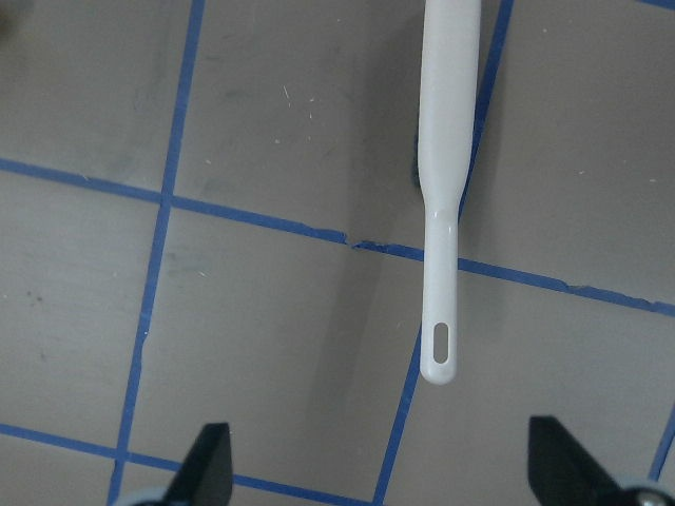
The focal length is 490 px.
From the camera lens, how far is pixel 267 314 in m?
0.422

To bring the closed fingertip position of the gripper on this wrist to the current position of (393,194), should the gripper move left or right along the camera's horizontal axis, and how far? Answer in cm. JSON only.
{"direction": "right", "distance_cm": 3.3}

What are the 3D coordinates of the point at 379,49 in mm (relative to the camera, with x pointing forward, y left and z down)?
(386, -32, -162)

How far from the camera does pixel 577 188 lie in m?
0.401

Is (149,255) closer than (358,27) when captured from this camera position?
No

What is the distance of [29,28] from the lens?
0.386m

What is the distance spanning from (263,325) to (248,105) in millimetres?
183

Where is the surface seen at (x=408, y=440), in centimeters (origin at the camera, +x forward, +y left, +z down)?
(44.0, -6.3, 16.7)

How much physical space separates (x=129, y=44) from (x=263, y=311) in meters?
0.241

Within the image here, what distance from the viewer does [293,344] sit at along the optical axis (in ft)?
1.398

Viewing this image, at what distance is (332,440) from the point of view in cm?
44.0

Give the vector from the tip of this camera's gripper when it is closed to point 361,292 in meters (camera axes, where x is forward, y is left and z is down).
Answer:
(0.258, -0.007, -0.025)

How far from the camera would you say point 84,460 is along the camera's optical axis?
44.6cm

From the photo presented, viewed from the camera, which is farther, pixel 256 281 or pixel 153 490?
pixel 153 490

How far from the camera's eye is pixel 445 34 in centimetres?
33.6

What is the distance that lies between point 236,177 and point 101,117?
11.8 centimetres

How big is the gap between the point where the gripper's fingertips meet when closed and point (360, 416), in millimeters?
290

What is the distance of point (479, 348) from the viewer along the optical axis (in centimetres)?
42.5

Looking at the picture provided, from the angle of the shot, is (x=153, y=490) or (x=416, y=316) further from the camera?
(x=153, y=490)

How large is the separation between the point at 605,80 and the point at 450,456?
0.344 metres

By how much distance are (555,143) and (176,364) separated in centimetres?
36.9

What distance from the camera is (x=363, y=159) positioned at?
1.312 ft

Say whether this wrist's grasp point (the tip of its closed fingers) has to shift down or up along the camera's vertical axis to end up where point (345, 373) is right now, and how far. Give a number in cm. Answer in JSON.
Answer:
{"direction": "down", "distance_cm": 4.7}

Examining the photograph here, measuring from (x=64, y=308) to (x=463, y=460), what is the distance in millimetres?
377

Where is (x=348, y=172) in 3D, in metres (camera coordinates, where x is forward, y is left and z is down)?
(0.402, -0.008, -0.067)
